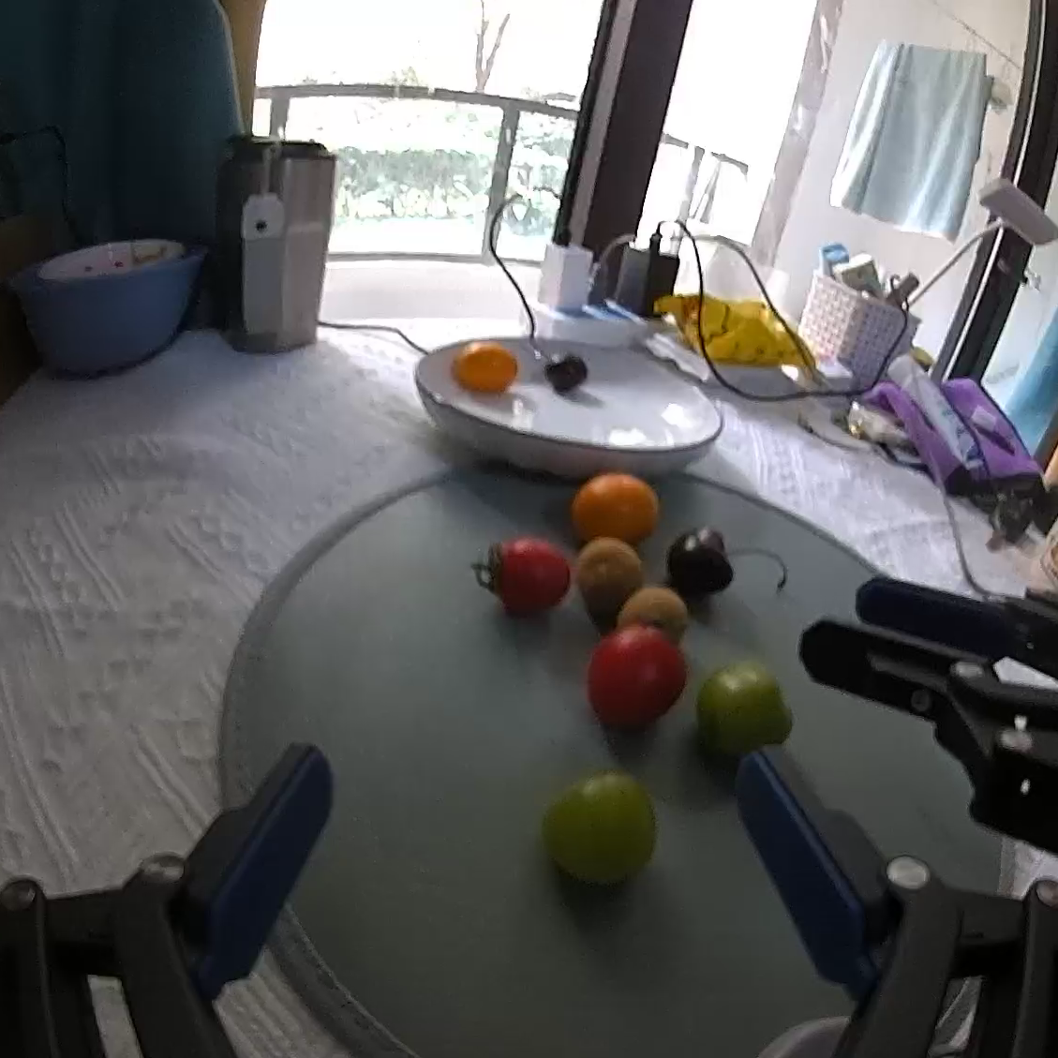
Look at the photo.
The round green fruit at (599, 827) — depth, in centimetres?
Roughly 12.7 cm
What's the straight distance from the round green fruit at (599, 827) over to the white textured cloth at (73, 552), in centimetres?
Roughly 23.3 cm
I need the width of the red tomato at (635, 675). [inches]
Roughly 1.2 in
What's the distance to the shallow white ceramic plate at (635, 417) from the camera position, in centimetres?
Roughly 34.9 cm
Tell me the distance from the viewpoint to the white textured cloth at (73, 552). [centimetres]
Roughly 18.9 cm
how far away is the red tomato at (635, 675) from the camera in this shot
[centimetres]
Roughly 16.4 cm
